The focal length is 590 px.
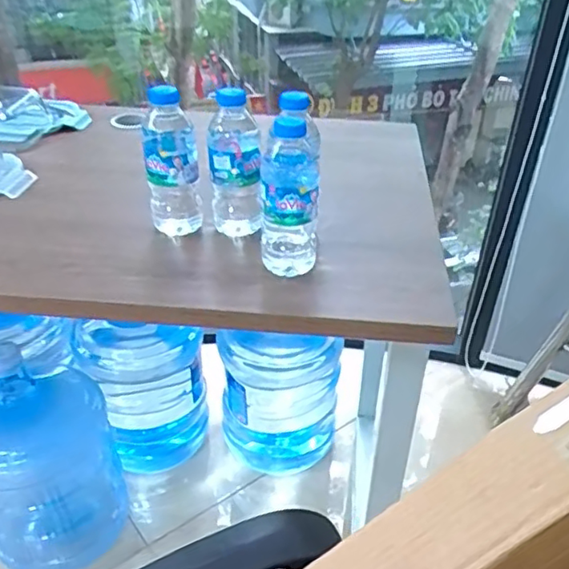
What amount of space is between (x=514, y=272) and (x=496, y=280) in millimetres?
47

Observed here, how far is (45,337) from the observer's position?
1.152 m

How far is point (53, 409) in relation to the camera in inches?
39.55

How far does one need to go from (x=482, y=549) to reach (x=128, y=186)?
700 mm

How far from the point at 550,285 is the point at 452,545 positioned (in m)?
1.302

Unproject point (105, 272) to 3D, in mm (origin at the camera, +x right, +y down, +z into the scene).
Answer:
(-195, -12, 658)

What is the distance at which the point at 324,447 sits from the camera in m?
1.311

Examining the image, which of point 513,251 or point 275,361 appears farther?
point 513,251

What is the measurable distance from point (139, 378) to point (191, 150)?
69.9cm

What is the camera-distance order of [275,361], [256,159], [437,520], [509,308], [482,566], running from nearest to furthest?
[482,566] → [437,520] → [256,159] → [275,361] → [509,308]

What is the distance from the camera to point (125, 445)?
48.71 inches

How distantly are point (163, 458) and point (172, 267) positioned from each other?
736mm

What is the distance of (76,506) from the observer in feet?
3.452

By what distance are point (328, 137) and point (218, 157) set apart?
1.233ft

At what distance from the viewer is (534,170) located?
1259mm

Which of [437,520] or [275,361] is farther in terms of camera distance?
[275,361]

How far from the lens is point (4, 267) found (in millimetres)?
648

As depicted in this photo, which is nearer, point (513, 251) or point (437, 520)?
point (437, 520)

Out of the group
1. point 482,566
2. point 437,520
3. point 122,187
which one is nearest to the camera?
point 482,566

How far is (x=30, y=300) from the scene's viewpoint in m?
0.617

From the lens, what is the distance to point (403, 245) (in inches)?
29.15

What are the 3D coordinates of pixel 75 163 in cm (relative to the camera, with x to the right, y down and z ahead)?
(-29.8, -17.2, 87.3)

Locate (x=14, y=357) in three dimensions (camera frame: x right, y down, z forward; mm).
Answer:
(-429, 118, 956)
